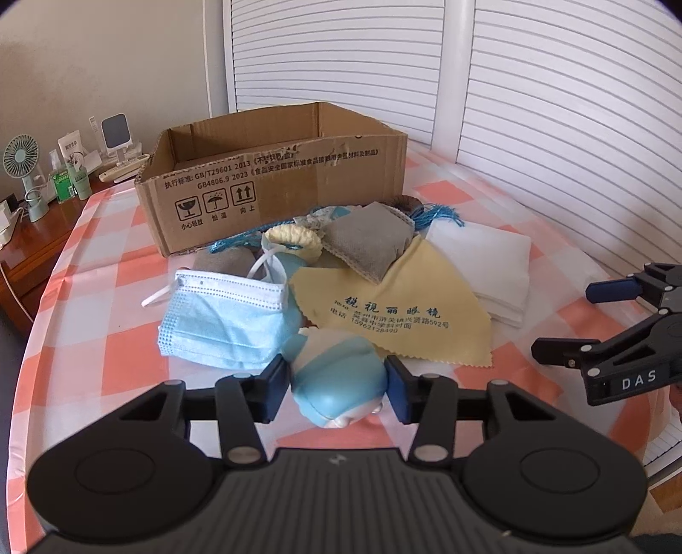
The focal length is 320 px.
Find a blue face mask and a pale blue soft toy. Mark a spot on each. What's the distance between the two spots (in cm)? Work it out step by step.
Blue face mask: pixel (226, 322), depth ≈ 17.0 cm
Pale blue soft toy: pixel (339, 382), depth ≈ 11.6 cm
Difference across the image ≈ 6.5 cm
Depth difference = 17.0 − 11.6 = 5.4 cm
Total distance = √(difference across the image² + depth difference²) = √(6.5² + 5.4²) = 8.5 cm
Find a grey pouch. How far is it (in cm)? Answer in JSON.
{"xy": [370, 237], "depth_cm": 24.2}
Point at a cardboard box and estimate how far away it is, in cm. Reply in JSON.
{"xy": [226, 176], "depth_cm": 23.2}
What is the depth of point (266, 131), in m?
0.44
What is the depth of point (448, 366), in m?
0.18
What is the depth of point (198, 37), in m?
0.69
